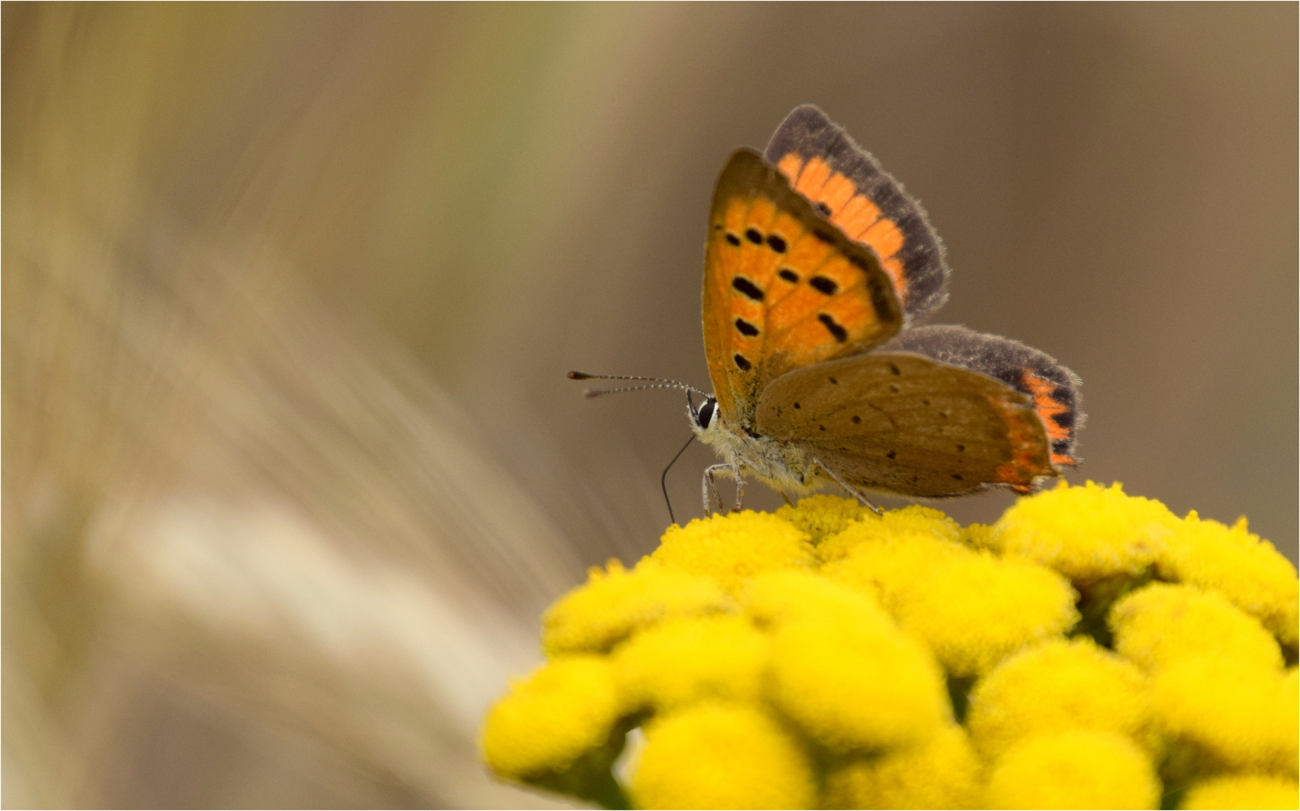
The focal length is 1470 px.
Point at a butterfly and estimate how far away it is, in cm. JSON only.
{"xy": [854, 339], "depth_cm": 7.7}
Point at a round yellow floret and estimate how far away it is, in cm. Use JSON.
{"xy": [1086, 531], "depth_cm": 6.8}
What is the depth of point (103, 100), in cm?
9.5
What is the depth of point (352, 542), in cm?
9.3
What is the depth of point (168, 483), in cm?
9.0
